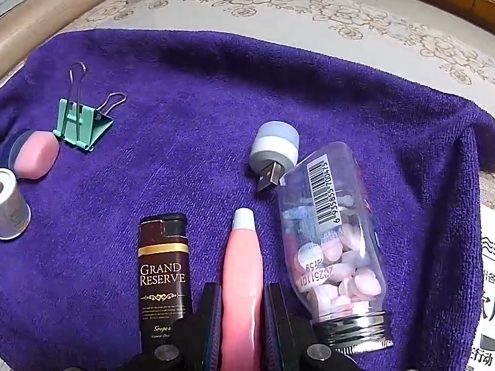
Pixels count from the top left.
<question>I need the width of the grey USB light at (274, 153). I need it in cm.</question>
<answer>2.3 centimetres</answer>
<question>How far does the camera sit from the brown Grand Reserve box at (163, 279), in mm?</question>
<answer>123 millimetres</answer>
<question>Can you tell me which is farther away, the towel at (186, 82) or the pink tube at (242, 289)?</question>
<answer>the towel</answer>
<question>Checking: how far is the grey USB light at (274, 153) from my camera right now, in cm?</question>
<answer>13.9 centimetres</answer>
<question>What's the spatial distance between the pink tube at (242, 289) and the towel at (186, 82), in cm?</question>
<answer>15.1 centimetres</answer>
